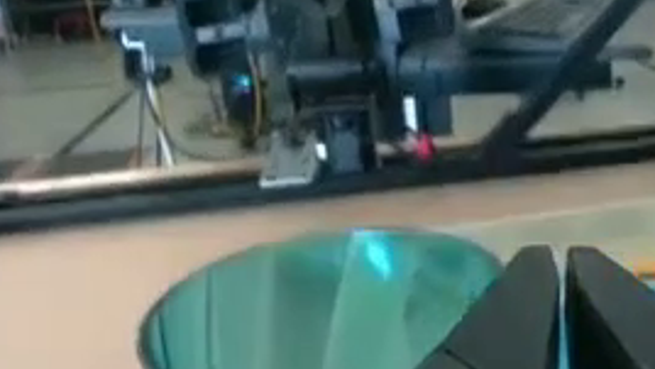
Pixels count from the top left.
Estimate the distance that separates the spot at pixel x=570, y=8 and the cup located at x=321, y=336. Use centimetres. Just about 121 cm.
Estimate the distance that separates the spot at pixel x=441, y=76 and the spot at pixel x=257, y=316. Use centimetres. Just about 98 cm.
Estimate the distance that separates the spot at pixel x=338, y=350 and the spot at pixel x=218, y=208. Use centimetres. Just about 58 cm.
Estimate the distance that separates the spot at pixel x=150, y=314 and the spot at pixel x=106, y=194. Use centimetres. Just about 68 cm.
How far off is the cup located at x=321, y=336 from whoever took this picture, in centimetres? Estimated at 24 cm.
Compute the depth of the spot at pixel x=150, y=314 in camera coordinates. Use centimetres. Roughly 21 cm from the viewpoint.
